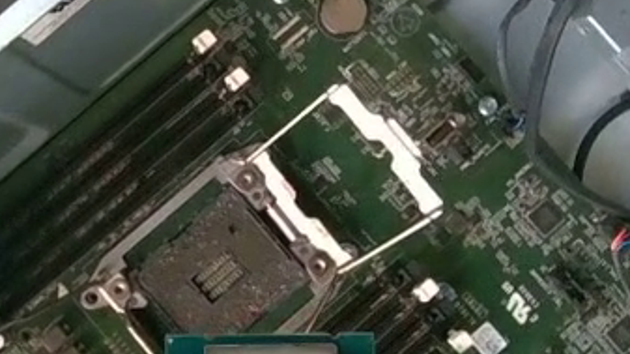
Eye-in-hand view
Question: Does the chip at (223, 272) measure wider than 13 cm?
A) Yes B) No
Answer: B) No

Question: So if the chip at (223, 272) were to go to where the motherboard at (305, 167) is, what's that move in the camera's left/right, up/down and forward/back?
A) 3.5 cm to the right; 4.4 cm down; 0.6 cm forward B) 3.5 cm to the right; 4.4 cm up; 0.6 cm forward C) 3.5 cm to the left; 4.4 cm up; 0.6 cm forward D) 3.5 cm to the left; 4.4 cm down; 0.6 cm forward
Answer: B) 3.5 cm to the right; 4.4 cm up; 0.6 cm forward

